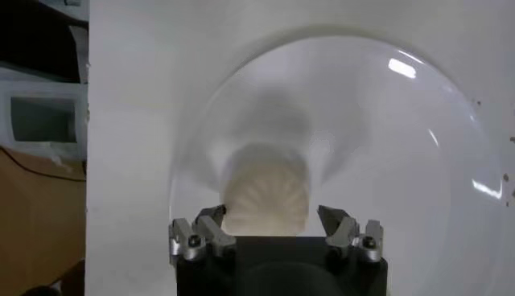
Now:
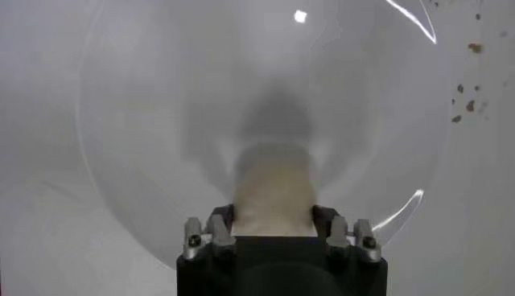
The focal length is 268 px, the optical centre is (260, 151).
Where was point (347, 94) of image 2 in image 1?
[405, 187]
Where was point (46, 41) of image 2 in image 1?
[135, 147]
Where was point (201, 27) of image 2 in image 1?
[275, 132]
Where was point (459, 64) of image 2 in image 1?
[504, 155]
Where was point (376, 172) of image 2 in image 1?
[434, 258]
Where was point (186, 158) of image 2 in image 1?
hidden
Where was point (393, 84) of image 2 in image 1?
[445, 176]
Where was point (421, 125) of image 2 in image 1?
[473, 212]
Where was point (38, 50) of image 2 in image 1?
[127, 155]
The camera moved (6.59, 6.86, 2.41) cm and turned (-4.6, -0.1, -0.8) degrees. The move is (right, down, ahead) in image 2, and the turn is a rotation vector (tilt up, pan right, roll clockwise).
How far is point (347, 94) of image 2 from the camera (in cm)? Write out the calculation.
In image 1: (405, 187)
Lens distortion: small
With the camera's turn undone = (405, 187) rotated by (4.6, 0.1, 0.8) degrees = (404, 167)
Shift in y = 167 - 94 = 73 px
Pixels from centre = 167 - 151 = 16 px
Depth = (focal length × move down - pixels from centre × move ahead) / shift = (268 × 6.86 - 16 × 2.41) / 73 = (1838.48 - 38.56) / 73 = 1799.92 / 73 = 24.7 cm
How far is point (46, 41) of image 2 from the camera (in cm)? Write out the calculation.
In image 1: (135, 147)
Lens distortion: small
With the camera's turn undone = (135, 147) rotated by (4.6, 0.1, 0.8) degrees = (135, 124)
Shift in x = 135 - 46 = 89 px
Pixels from centre = 135 - 260 = -125 px
Depth = (focal length × move right - pixels from centre × move ahead) / shift = (268 × 6.59 - (-125) × 2.41) / 89 = (1766.12 - (-301.25)) / 89 = 2067.37 / 89 = 23.2 cm
